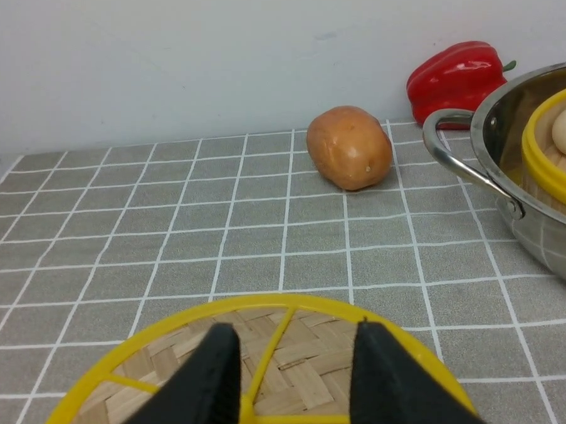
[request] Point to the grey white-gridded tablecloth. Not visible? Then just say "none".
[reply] <131, 241>
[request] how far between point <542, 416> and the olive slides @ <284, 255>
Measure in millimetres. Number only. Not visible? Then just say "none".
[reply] none
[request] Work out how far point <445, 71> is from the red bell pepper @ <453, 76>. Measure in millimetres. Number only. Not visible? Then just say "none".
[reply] 8
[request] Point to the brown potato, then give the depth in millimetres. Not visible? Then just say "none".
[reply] <348, 146>, 432 mm
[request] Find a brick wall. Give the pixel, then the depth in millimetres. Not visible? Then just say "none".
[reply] none
